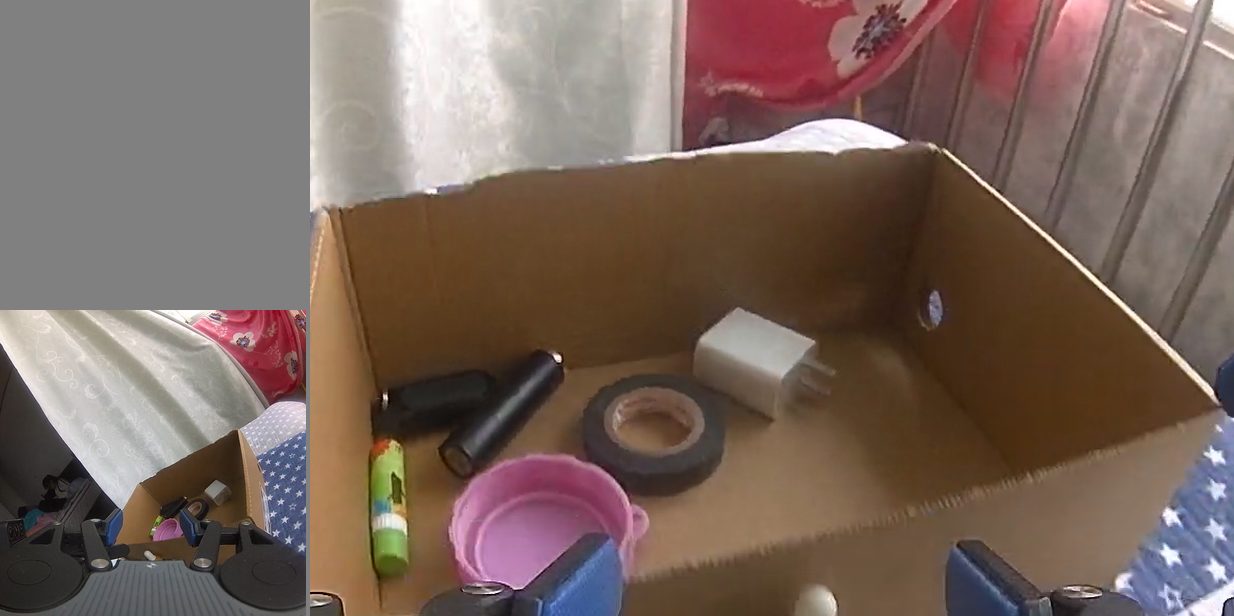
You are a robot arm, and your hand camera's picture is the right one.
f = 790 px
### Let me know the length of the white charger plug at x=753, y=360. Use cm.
That's around 6.4 centimeters.

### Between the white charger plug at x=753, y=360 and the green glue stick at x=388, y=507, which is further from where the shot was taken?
I think the white charger plug.

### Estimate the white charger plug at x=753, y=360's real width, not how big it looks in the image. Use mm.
Around 43 millimeters, I'd say.

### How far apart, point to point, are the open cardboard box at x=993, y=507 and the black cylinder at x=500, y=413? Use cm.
Estimated: 21.5 centimeters.

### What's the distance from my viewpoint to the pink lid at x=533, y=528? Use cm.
I'd estimate 29.6 centimeters.

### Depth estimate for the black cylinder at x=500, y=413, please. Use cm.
It's 32.4 centimeters away.

